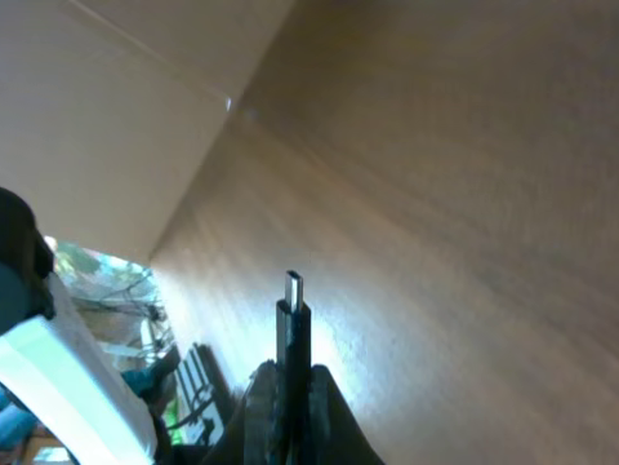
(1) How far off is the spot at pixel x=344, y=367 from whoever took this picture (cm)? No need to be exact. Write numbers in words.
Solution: forty-four centimetres
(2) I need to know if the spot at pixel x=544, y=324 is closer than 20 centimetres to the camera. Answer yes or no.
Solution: no
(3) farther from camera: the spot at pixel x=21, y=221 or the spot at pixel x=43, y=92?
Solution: the spot at pixel x=43, y=92
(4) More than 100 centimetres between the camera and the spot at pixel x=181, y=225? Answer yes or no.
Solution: no
